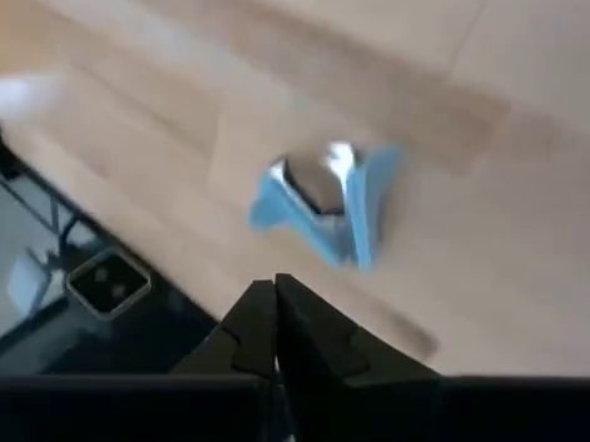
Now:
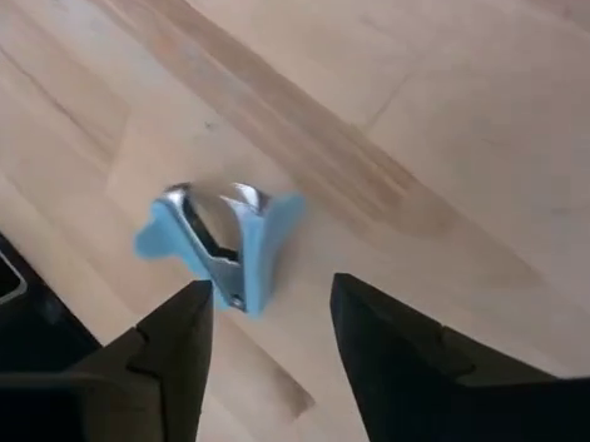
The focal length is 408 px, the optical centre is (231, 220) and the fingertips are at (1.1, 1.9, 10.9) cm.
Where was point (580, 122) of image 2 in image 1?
out of view
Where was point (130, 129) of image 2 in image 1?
[223, 123]
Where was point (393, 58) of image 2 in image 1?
out of view
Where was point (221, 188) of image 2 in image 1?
[316, 154]
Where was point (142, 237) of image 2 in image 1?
[254, 211]
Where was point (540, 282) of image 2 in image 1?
out of view
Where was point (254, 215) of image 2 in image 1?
[353, 171]
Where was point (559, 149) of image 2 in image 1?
out of view
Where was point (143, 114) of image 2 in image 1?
[233, 107]
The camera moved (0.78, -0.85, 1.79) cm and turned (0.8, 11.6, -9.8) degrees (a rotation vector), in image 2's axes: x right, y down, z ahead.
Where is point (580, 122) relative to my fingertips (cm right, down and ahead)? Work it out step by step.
In image 1: out of view, so can't triangulate
Depth by eye ≈ 9.2 cm
Right of the camera ≈ 8.0 cm
Down from the camera ≈ -2.2 cm
Offset = (right, down, depth) − fingertips = (8.0, -2.2, 9.2) − (1.1, 1.9, 10.9) = (6.9, -4.1, -1.7) cm
Is that point where the fingertips would close? no
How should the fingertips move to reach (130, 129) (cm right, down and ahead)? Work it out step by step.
In image 1: (223, 123)
Lens distortion: small
Corrected for the turn = (223, 123) rotated by (-0.8, -11.6, 9.8) degrees = (156, 120)
Shift in x = 156 − 130 = 26 px
Pixels from centre = 156 − 231 = -75 px
Depth = (focal length × move right − pixels from centre × move ahead) ÷ shift = (408 × 0.78 − (-75) × 1.79) ÷ 26 = (318.24 − (-134.25)) ÷ 26 = 452.49 ÷ 26 = 17.4 cm
Right of the camera = (x − centre x) × depth ÷ focal length = (130 − 231) × 17.4 ÷ 408 = -4.3 cm
Down from the camera = (y − centre y) × depth ÷ focal length = (129 − 220) × 17.4 ÷ 408 = -3.9 cm
Offset = (right, down, depth) − fingertips = (-4.3, -3.9, 17.4) − (1.1, 1.9, 10.9) = (-5.4, -5.8, 6.5) cm
Is that point where the fingertips would close? no
